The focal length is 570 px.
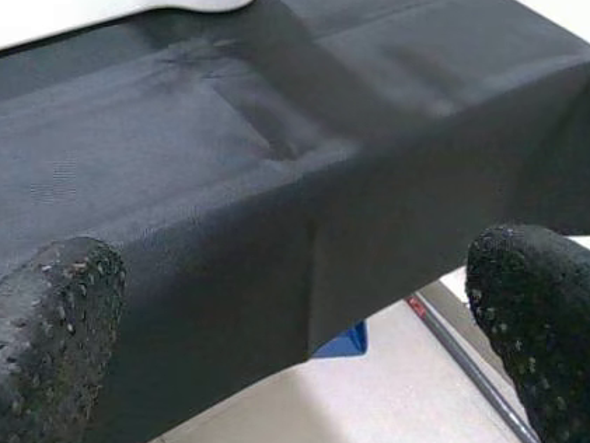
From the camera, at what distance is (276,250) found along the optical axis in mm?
238

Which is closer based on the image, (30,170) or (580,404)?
(580,404)

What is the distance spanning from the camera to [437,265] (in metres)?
0.310

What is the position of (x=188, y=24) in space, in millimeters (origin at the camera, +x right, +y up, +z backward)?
(-56, 103, -297)

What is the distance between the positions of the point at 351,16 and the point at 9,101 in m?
0.184

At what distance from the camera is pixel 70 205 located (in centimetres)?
20.8

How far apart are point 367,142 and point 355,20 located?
0.334 feet

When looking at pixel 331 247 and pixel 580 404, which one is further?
pixel 331 247

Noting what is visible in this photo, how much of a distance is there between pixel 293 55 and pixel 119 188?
119mm

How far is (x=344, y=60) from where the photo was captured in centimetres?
28.6

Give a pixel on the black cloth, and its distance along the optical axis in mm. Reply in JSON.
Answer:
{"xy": [229, 150], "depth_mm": 234}

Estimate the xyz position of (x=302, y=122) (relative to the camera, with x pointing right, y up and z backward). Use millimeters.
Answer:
(3, 43, -249)

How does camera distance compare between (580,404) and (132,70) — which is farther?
(132,70)

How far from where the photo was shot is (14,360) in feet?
0.204

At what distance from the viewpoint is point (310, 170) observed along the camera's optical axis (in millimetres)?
234

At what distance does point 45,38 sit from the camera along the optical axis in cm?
27.5

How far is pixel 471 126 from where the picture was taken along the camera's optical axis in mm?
273

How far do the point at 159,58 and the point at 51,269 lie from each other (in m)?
0.217
